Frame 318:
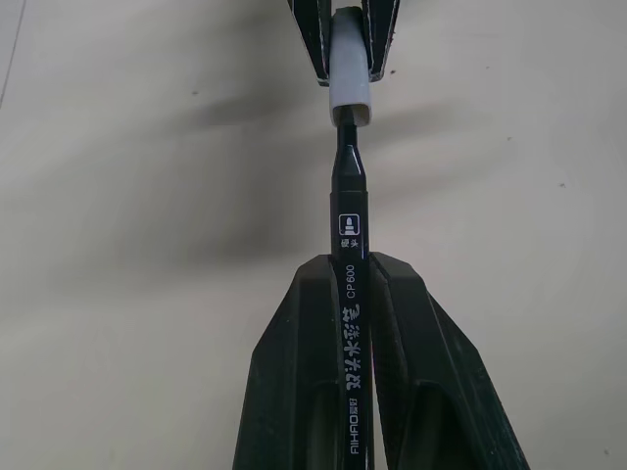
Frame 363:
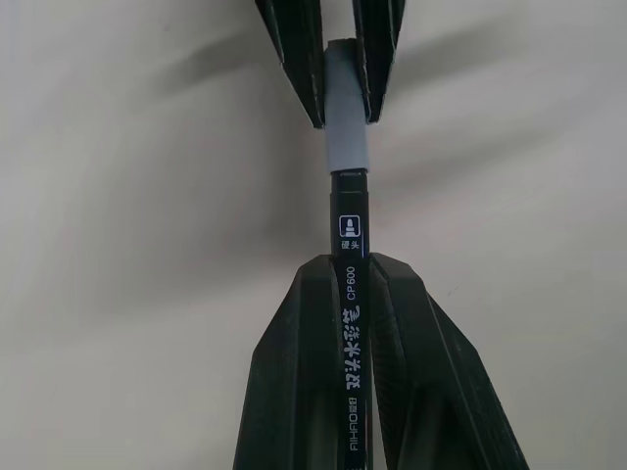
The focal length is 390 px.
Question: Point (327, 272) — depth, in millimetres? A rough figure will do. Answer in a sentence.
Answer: I'd say 81 millimetres.

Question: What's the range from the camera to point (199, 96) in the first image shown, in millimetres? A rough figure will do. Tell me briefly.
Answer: Roughly 190 millimetres.

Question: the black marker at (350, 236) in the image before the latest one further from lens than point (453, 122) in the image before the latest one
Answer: No.

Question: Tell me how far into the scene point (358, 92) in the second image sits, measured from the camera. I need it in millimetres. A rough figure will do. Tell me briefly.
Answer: Estimated at 96 millimetres.

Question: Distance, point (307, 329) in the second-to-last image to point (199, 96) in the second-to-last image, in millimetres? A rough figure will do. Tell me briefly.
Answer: roughly 160 millimetres

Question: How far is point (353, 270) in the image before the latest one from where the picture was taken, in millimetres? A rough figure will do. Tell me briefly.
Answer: Close to 91 millimetres.

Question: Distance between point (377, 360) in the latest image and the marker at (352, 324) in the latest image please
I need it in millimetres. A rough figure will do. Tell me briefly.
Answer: About 11 millimetres, straight-line.

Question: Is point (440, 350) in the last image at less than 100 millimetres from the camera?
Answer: Yes.

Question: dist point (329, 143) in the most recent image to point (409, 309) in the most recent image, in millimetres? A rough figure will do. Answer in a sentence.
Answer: I'd say 47 millimetres.

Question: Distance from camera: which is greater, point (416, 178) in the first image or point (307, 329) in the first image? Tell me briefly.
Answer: Probably point (416, 178) in the first image.

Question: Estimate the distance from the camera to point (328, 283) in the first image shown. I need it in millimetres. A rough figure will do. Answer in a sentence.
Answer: I'd say 78 millimetres.

